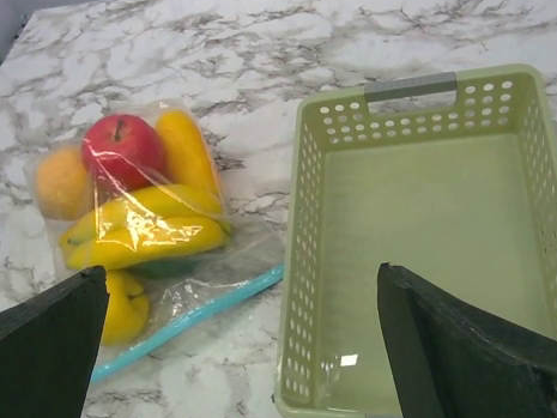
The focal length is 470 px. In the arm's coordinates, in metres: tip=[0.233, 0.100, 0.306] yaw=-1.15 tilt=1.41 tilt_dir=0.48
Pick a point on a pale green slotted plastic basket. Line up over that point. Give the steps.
Pale green slotted plastic basket: pixel (452, 193)
Spot straight below the gripper: (372, 407)
Gap right in the picture ≈ 0.099 m
Gap up in the picture ≈ 0.187 m
Picture right, in the arm's axes = (cos(yaw), sin(yaw)) = (cos(-1.15), sin(-1.15)) = (0.408, -0.913)
Picture up, in the arm's axes = (-sin(yaw), cos(yaw)) = (0.913, 0.408)
Move = gap right × picture right + gap up × picture up = 0.099 × (0.408, -0.913) + 0.187 × (0.913, 0.408) = (0.211, -0.014) m
New position = tip + move = (0.233, 0.100) + (0.211, -0.014) = (0.444, 0.086) m
Length of the move = √(0.211² + (-0.014)²) = 0.211 m
Lined up before the move (within 0.02 m)? 0.211 ≥ 0.02, so no
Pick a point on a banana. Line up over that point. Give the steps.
Banana: pixel (158, 238)
Spot straight below the gripper: (372, 407)
Gap right in the picture ≈ -0.164 m
Gap up in the picture ≈ 0.142 m
Picture right, in the arm's axes = (cos(yaw), sin(yaw)) = (cos(-1.15), sin(-1.15)) = (0.408, -0.913)
Picture up, in the arm's axes = (-sin(yaw), cos(yaw)) = (0.913, 0.408)
Move = gap right × picture right + gap up × picture up = -0.164 × (0.408, -0.913) + 0.142 × (0.913, 0.408) = (0.063, 0.208) m
New position = tip + move = (0.233, 0.100) + (0.063, 0.208) = (0.296, 0.308) m
Length of the move = √(0.063² + 0.208²) = 0.217 m
Lined up before the move (within 0.02 m)? 0.217 ≥ 0.02, so no
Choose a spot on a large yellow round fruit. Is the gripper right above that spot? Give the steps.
Large yellow round fruit: pixel (62, 181)
Spot straight below the gripper: (372, 407)
Gap right in the picture ≈ -0.261 m
Gap up in the picture ≈ 0.207 m
Picture right, in the arm's axes = (cos(yaw), sin(yaw)) = (cos(-1.15), sin(-1.15)) = (0.408, -0.913)
Picture up, in the arm's axes = (-sin(yaw), cos(yaw)) = (0.913, 0.408)
Move = gap right × picture right + gap up × picture up = -0.261 × (0.408, -0.913) + 0.207 × (0.913, 0.408) = (0.083, 0.323) m
New position = tip + move = (0.233, 0.100) + (0.083, 0.323) = (0.316, 0.423) m
Length of the move = √(0.083² + 0.323²) = 0.333 m
Lined up (within 0.02 m)? 0.333 ≥ 0.02, so no
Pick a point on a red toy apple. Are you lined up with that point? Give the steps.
Red toy apple: pixel (123, 152)
Spot straight below the gripper: (372, 407)
Gap right in the picture ≈ -0.181 m
Gap up in the picture ≈ 0.210 m
Picture right, in the arm's axes = (cos(yaw), sin(yaw)) = (cos(-1.15), sin(-1.15)) = (0.408, -0.913)
Picture up, in the arm's axes = (-sin(yaw), cos(yaw)) = (0.913, 0.408)
Move = gap right × picture right + gap up × picture up = -0.181 × (0.408, -0.913) + 0.210 × (0.913, 0.408) = (0.118, 0.251) m
New position = tip + move = (0.233, 0.100) + (0.118, 0.251) = (0.351, 0.351) m
Length of the move = √(0.118² + 0.251²) = 0.277 m
Lined up (within 0.02 m)? 0.277 ≥ 0.02, so no
